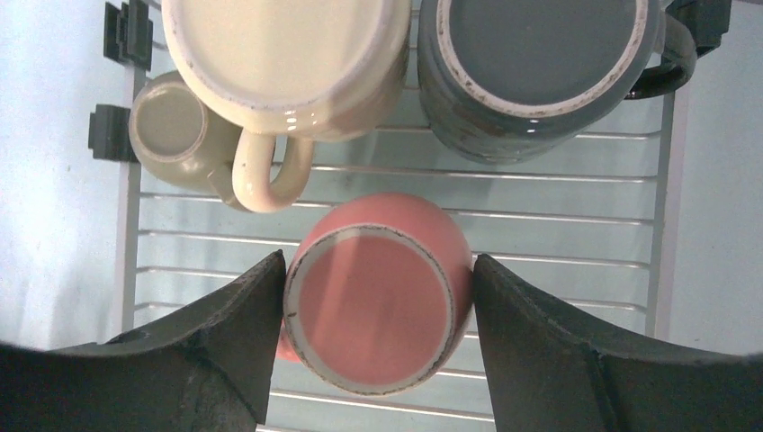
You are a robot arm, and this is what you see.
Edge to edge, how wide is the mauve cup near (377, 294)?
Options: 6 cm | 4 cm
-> 6 cm
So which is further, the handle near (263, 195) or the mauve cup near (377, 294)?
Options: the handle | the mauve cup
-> the handle
